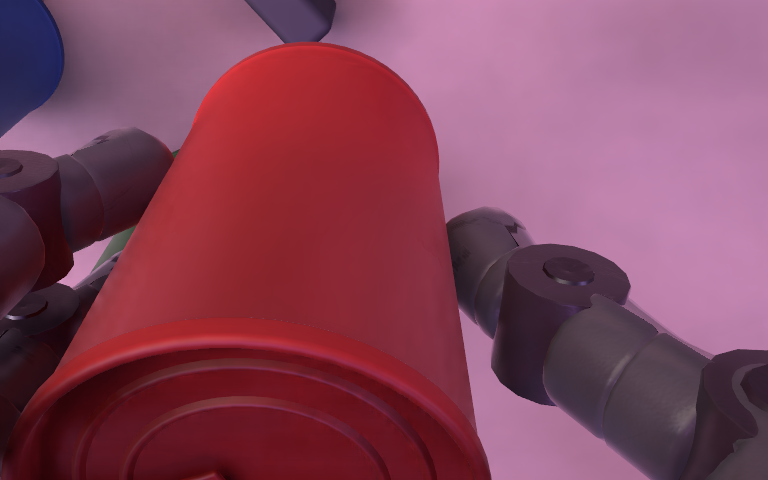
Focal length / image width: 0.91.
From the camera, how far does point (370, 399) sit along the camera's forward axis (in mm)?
72

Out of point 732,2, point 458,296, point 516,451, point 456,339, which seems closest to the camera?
point 456,339

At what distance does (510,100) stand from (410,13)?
0.05 metres

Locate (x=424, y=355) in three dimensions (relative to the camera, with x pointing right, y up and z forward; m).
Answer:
(0.004, -0.012, 0.075)

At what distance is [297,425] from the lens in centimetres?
7.5

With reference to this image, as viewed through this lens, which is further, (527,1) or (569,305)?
(527,1)

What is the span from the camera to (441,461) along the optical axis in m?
0.08

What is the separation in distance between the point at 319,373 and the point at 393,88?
7.9 centimetres

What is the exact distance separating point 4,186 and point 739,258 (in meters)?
0.27

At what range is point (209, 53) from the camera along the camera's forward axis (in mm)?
241

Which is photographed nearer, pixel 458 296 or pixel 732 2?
pixel 458 296

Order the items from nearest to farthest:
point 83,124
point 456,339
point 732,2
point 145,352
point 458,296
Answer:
point 145,352, point 456,339, point 458,296, point 732,2, point 83,124

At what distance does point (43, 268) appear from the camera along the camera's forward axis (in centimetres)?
10.1

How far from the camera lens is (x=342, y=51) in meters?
0.14

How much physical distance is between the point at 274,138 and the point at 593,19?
0.17 m

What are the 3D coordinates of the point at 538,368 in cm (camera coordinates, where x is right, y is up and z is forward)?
(2.3, -1.9, 10.4)

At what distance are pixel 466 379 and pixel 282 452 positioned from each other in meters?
0.02

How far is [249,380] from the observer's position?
7.2cm

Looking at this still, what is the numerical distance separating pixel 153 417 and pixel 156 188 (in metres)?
0.05

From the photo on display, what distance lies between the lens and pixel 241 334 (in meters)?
0.06

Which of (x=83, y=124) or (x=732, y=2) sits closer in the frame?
(x=732, y=2)

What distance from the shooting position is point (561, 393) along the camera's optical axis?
0.10m

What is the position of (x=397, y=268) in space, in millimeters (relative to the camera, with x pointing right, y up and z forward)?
(2, -3, 84)
